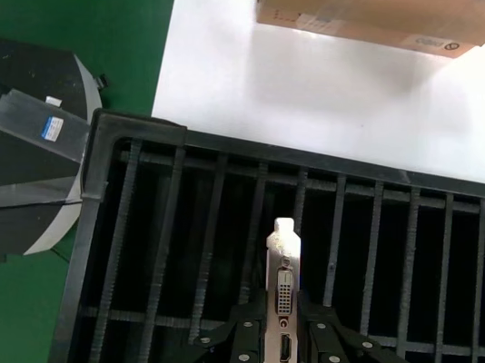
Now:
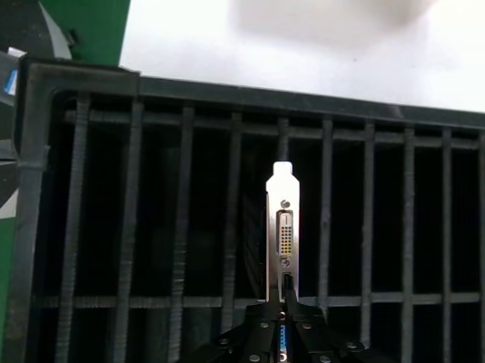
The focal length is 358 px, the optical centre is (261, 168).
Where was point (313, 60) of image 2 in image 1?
[323, 127]
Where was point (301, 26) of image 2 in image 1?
[312, 97]
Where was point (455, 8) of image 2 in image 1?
[457, 75]
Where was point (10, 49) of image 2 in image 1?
[48, 98]
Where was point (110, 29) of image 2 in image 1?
[136, 72]
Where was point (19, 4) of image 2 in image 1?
[57, 57]
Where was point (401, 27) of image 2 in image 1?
[406, 94]
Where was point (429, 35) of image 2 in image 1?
[432, 101]
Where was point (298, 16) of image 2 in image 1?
[309, 88]
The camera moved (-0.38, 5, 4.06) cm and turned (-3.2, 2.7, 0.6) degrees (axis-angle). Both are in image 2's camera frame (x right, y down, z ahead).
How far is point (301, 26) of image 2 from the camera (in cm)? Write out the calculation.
Match in image 1: (312, 97)
Lens distortion: small
With the camera's turn undone = (312, 97) rotated by (3.2, -2.7, -0.6) degrees = (295, 76)
Shift in y = 76 − 26 = 50 px
Pixels from centre = 76 − 168 = -92 px
Depth = (focal length × move down − pixels from centre × move ahead) ÷ shift = (358 × 5 − (-92) × 4.06) ÷ 50 = (1790 − (-373.52)) ÷ 50 = 2163.52 ÷ 50 = 43.3 cm
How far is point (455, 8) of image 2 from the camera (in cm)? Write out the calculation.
Match in image 1: (457, 75)
Lens distortion: small
With the camera's turn undone = (457, 75) rotated by (3.2, -2.7, -0.6) degrees = (437, 54)
Shift in y = 54 − 8 = 46 px
Pixels from centre = 54 − 168 = -114 px
Depth = (focal length × move down − pixels from centre × move ahead) ÷ shift = (358 × 5 − (-114) × 4.06) ÷ 46 = (1790 − (-462.84)) ÷ 46 = 2252.84 ÷ 46 = 49.0 cm
